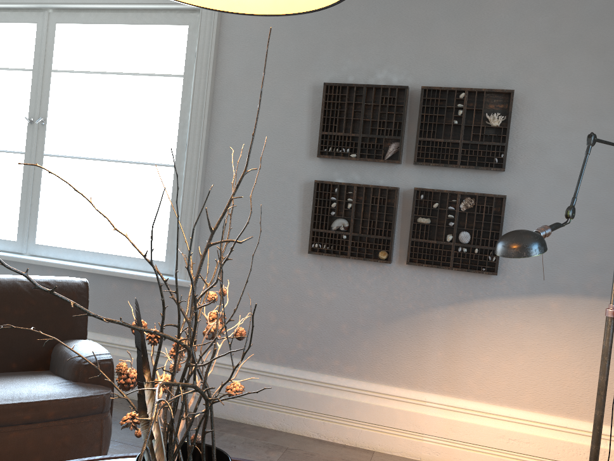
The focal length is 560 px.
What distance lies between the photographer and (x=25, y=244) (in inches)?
148

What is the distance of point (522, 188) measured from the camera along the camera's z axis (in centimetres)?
291

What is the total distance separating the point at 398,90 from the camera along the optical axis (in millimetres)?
3033

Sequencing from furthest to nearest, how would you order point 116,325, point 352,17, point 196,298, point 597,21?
point 116,325 → point 352,17 → point 597,21 → point 196,298

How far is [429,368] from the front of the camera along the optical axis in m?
3.03

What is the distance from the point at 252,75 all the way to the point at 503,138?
1.46 metres

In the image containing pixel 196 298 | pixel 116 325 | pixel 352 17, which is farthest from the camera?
pixel 116 325

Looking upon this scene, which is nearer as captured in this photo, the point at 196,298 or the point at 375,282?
the point at 196,298

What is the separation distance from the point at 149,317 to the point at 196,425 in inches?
28.8

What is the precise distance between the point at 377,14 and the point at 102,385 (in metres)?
2.36

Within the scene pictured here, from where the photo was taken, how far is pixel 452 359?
300 centimetres

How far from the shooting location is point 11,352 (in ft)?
8.59

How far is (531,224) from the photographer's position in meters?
2.90

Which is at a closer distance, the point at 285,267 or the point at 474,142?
the point at 474,142

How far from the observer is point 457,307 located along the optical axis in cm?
300

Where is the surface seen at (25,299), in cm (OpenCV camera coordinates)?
(-134, 33, 267)

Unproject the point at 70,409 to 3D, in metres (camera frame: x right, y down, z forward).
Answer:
(-0.91, 0.69, 2.15)

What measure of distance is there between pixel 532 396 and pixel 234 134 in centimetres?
219

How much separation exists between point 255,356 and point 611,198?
209 centimetres

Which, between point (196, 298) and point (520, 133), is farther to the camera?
point (520, 133)

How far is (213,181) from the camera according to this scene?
11.1 ft

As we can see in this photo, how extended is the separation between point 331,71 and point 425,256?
1165 mm

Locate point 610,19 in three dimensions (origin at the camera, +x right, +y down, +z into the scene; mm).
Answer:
(1518, -1052, 2806)
